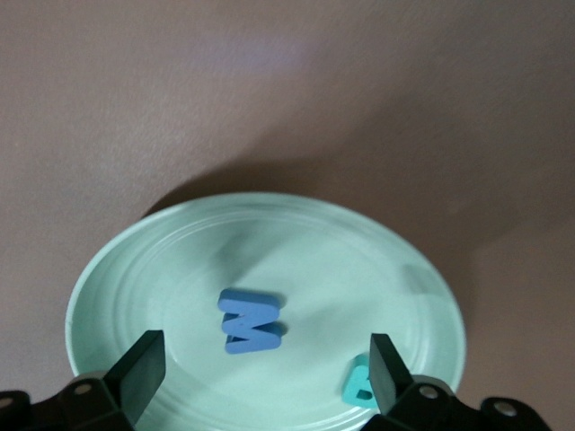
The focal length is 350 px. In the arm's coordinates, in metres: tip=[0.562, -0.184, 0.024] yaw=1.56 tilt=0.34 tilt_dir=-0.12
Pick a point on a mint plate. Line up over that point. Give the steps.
Mint plate: at (172, 260)
Where the gripper would land: (271, 324)
Error right in the picture ≈ -0.049 m
Error up in the picture ≈ 0.034 m
Picture right, in the arm's axes = (cos(yaw), sin(yaw)) = (cos(1.56), sin(1.56)) = (0.011, 1.000)
Picture up, in the arm's axes = (-sin(yaw), cos(yaw)) = (-1.000, 0.011)
Move = error right × picture right + error up × picture up = -0.049 × (0.011, 1.000) + 0.034 × (-1.000, 0.011) = (-0.035, -0.049) m
New position = tip + move = (0.562, -0.184) + (-0.035, -0.049) = (0.527, -0.233) m
Distance to move = √((-0.035)² + (-0.049)²) = 0.060 m
Already lined up (within 0.02 m)? 0.060 ≥ 0.02, so no
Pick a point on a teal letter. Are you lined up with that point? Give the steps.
Teal letter: at (359, 383)
Where the gripper would land: (271, 324)
Error right in the picture ≈ 0.049 m
Error up in the picture ≈ -0.045 m
Picture right, in the arm's axes = (cos(yaw), sin(yaw)) = (cos(1.56), sin(1.56)) = (0.011, 1.000)
Picture up, in the arm's axes = (-sin(yaw), cos(yaw)) = (-1.000, 0.011)
Move = error right × picture right + error up × picture up = 0.049 × (0.011, 1.000) + (-0.045) × (-1.000, 0.011) = (0.046, 0.049) m
New position = tip + move = (0.562, -0.184) + (0.046, 0.049) = (0.608, -0.135) m
Distance to move = √(0.046² + 0.049²) = 0.067 m
Lined up (within 0.02 m)? 0.067 ≥ 0.02, so no
